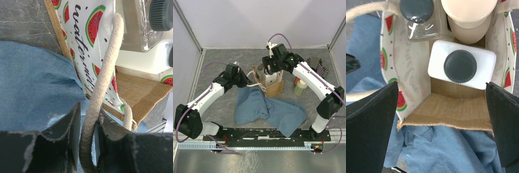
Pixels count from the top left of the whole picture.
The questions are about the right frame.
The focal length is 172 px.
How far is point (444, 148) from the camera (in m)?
0.375
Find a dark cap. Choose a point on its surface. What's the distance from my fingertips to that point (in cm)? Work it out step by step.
Where the fingertips would meet: at (441, 87), depth ≈ 14.9 cm
Dark cap: at (459, 65), depth ≈ 17.9 cm
Forward = object depth - fingertip depth = 17.9 - 14.9 = 3.0 cm
Right of the fingertips ≈ 1.9 cm
Down from the fingertips ≈ -1.9 cm
Distance = √(forward² + right² + down²) = √(3.0² + 1.9² + (-1.9)²) = 4.0 cm
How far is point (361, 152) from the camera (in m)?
0.082
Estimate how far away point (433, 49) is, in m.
0.201
